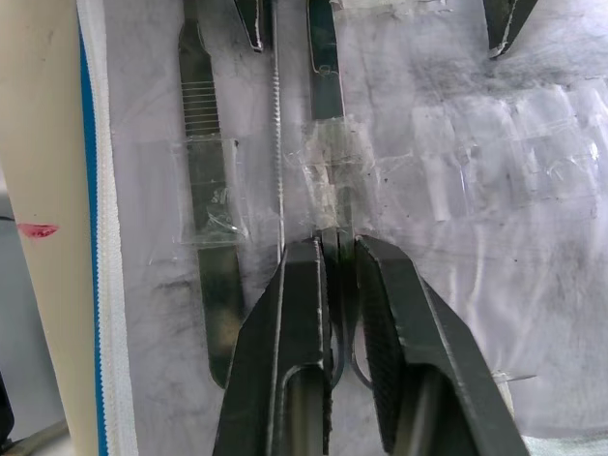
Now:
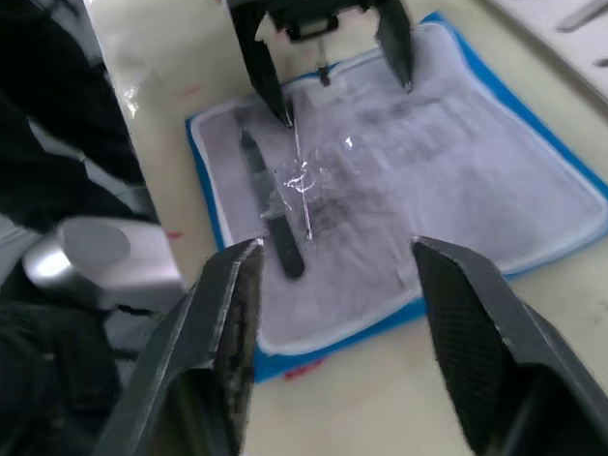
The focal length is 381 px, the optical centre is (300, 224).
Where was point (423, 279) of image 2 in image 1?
on the gripper
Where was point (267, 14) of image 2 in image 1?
out of view
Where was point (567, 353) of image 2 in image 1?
on the gripper
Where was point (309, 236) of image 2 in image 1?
hidden
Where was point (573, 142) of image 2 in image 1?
out of view
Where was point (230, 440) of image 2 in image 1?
on the gripper
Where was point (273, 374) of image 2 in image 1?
out of view
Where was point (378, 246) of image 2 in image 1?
hidden
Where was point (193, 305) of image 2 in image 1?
on the gripper
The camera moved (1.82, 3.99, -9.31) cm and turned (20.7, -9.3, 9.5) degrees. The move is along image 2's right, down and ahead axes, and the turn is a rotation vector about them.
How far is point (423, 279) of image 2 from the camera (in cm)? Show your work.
Same point in image 1: it moves with the camera, so can't triangulate
Depth by eye ≈ 9.4 cm
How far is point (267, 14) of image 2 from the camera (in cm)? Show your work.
Same point in image 1: out of view, so can't triangulate
Depth by eye ≈ 21.0 cm
